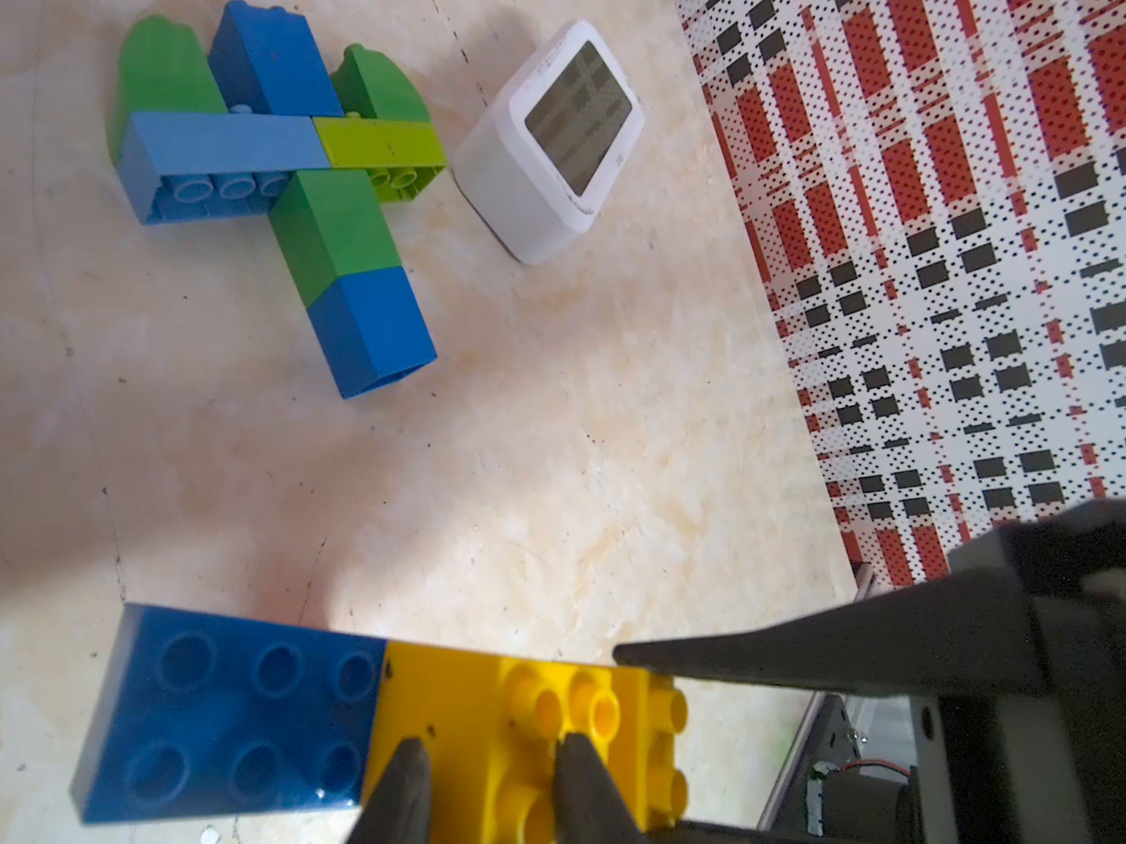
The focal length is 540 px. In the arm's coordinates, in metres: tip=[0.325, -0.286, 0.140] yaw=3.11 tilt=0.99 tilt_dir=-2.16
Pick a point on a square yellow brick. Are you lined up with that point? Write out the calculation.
Square yellow brick: at (441, 700)
Spot straight below the gripper: (488, 766)
Offset right in the image ≈ -0.005 m
Offset up in the image ≈ 0.010 m
Image right, in the arm's axes = (cos(yaw), sin(yaw)) = (cos(3.11), sin(3.11)) = (-1.000, 0.032)
Image up, in the arm's axes = (-sin(yaw), cos(yaw)) = (-0.032, -1.000)
Move = offset right · image right + offset up · image up = -0.005 · (-1.000, 0.032) + 0.010 · (-0.032, -1.000) = (0.005, -0.010) m
Goal = tip + move = (0.325, -0.286) + (0.005, -0.010) = (0.330, -0.296) m
Distance to move = √(0.005² + (-0.010)²) = 0.011 m
Lined up (within 0.02 m)? 0.011 < 0.02, so yes
